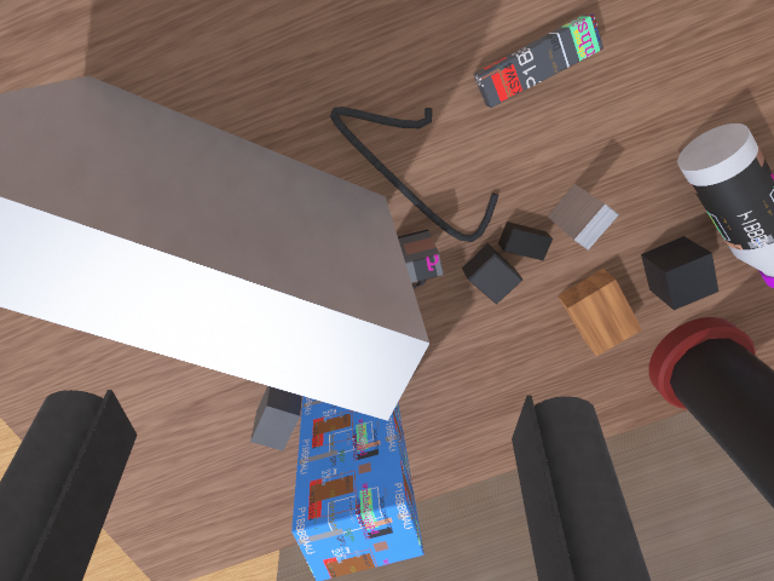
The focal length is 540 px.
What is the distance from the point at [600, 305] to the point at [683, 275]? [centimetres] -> 6.5
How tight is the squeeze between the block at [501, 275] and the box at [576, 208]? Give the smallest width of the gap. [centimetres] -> 4.7
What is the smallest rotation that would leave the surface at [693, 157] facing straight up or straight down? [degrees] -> 90
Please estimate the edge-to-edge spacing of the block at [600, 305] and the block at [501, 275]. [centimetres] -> 4.9
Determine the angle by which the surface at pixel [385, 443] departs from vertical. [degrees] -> 0
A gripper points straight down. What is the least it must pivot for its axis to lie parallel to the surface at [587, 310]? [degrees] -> 90
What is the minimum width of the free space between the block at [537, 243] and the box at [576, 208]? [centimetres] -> 1.0
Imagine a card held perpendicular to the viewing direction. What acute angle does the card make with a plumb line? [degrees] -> 63
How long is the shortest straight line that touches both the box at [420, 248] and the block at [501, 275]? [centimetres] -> 3.1
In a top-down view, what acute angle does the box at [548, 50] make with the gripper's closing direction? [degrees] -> 28
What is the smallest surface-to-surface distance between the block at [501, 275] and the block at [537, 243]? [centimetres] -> 0.5
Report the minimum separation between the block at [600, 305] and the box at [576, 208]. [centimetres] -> 5.7
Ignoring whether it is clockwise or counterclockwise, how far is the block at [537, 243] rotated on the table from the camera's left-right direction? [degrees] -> 16
